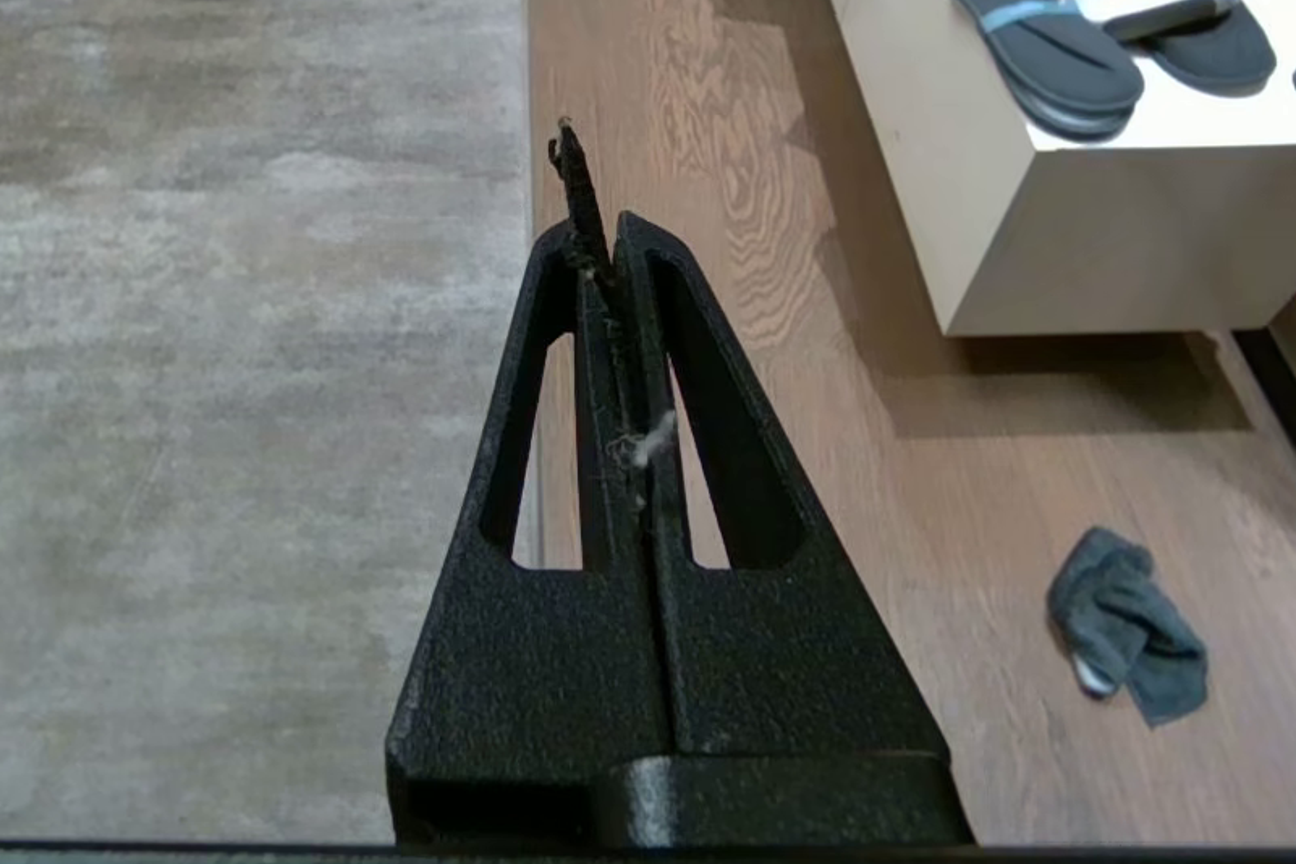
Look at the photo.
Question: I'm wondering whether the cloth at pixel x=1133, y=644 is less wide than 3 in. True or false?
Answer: false

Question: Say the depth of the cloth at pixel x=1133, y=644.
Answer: approx. 105.2 cm

